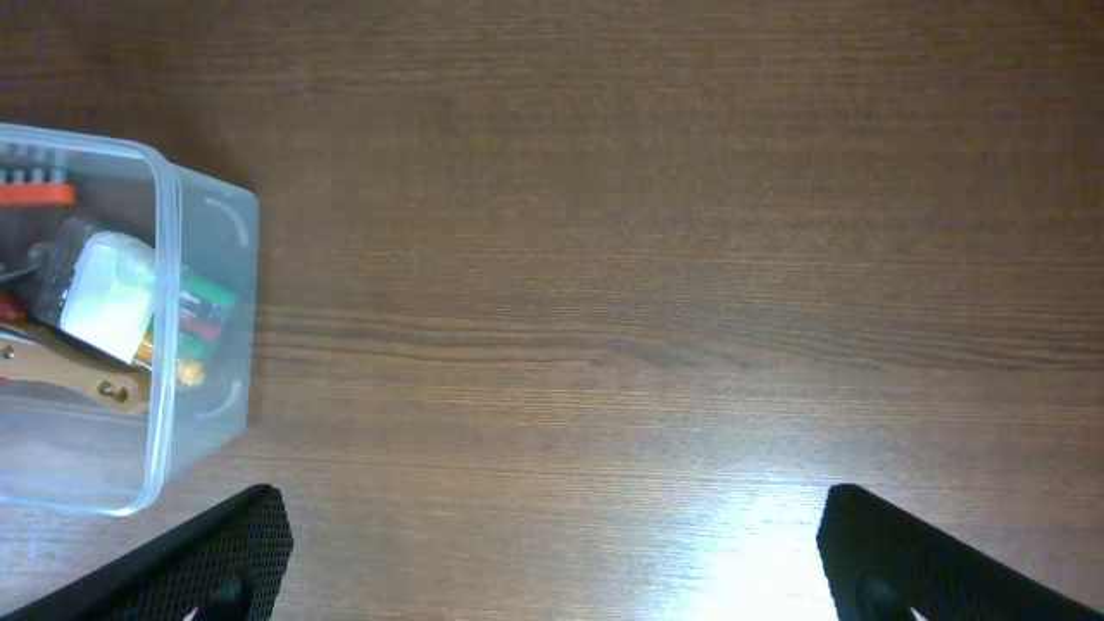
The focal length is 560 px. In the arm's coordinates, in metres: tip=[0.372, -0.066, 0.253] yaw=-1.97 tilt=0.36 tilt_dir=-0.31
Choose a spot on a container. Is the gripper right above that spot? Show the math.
Container: at (94, 456)
Spot straight below the gripper: (563, 335)
Offset right in the picture ≈ -0.323 m
Offset up in the picture ≈ -0.086 m
Picture right, in the arm's axes = (cos(yaw), sin(yaw)) = (cos(-1.97), sin(-1.97)) = (-0.389, -0.921)
Picture up, in the arm's axes = (-sin(yaw), cos(yaw)) = (0.921, -0.389)
Move = offset right × picture right + offset up × picture up = -0.323 × (-0.389, -0.921) + (-0.086) × (0.921, -0.389) = (0.046, 0.331) m
Target = tip + move = (0.372, -0.066) + (0.046, 0.331) = (0.418, 0.265) m
Length of the move = √(0.046² + 0.331²) = 0.334 m
Lined up (within 0.02 m)? 0.334 ≥ 0.02, so no
